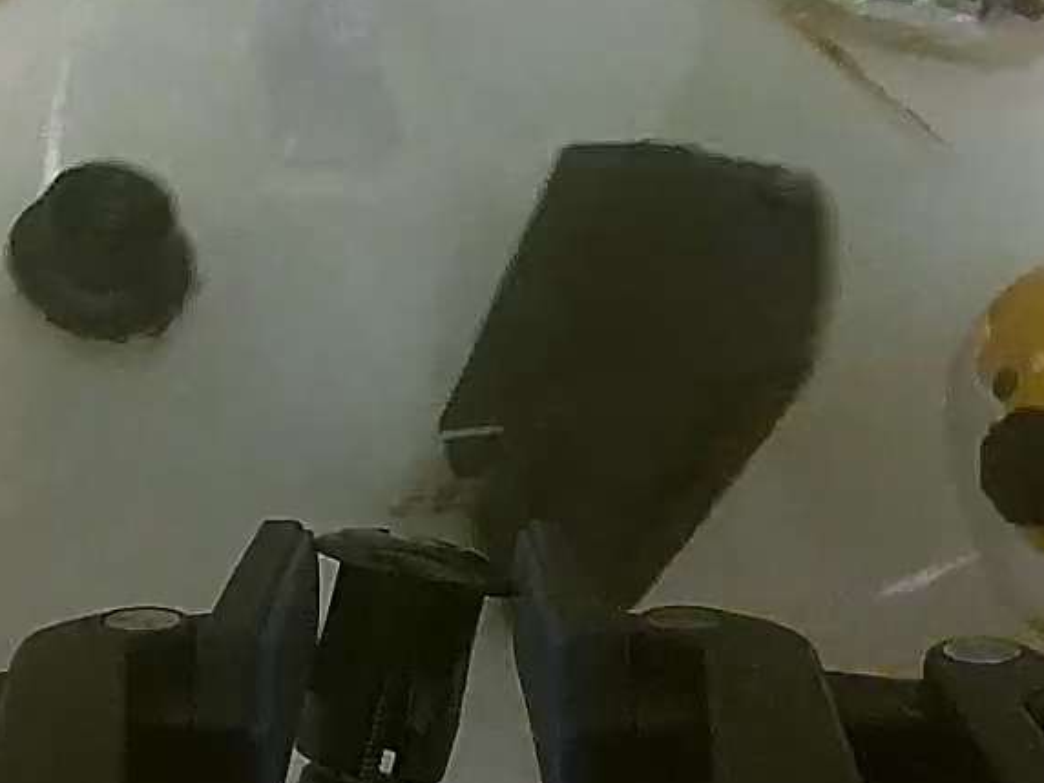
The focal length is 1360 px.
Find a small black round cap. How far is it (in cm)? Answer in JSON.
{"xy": [101, 260], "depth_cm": 27.8}
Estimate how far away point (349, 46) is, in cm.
37.8
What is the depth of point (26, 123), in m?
0.324
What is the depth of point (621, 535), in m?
0.228
